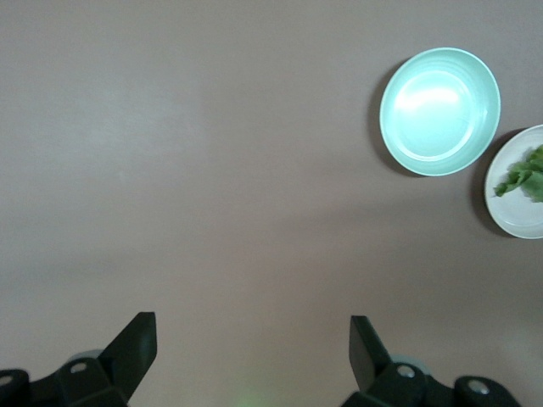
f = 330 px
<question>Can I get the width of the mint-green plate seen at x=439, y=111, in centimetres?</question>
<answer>19.9 centimetres.</answer>
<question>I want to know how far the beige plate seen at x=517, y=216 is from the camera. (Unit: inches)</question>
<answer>23.1 inches.</answer>
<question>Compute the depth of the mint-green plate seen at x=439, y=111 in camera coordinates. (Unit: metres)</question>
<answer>0.542 metres.</answer>
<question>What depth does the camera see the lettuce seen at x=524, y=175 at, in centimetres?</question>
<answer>55.2 centimetres.</answer>
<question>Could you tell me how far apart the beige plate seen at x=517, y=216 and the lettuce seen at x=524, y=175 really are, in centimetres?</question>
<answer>7.9 centimetres.</answer>
